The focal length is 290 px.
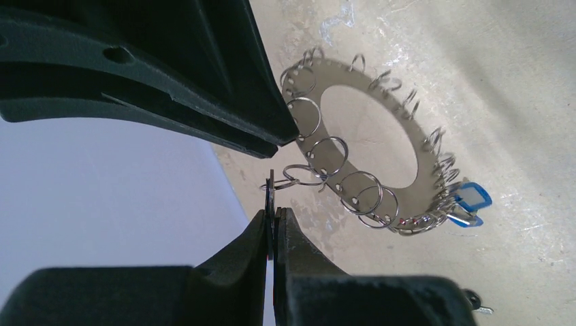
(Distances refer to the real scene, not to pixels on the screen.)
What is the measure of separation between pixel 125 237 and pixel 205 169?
0.226m

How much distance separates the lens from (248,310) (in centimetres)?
6.0

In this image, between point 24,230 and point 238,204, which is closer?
point 24,230

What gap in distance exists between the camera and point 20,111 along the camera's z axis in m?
0.121

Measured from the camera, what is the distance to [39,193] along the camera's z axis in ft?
1.729

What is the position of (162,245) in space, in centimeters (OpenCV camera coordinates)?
(-25.6, 16.8, 59.5)

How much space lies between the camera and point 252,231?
111mm

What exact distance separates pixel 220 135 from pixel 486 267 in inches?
12.47

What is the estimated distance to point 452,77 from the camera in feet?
0.910

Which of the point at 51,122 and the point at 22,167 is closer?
the point at 22,167

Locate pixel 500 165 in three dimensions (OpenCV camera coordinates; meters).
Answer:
(0.199, 0.002, 0.268)

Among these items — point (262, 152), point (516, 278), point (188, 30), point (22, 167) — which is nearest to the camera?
point (188, 30)

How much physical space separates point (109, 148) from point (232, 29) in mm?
603

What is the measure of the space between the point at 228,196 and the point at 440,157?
0.513 metres

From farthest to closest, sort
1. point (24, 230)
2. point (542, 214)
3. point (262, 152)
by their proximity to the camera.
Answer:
point (24, 230) > point (542, 214) > point (262, 152)

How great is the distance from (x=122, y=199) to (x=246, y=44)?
57.1cm

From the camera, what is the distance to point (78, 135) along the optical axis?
59.8 cm

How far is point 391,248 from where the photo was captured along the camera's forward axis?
0.390m

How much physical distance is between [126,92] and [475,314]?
0.402 metres

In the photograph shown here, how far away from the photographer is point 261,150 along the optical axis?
0.155m

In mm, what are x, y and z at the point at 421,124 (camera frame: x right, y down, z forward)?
(144, -41, 313)

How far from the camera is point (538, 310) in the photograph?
0.278 meters

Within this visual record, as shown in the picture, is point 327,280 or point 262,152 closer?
point 327,280
